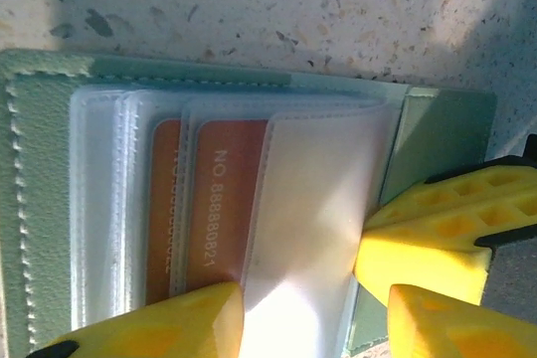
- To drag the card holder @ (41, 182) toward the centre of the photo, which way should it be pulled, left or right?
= right
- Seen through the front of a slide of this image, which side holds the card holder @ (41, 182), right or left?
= left
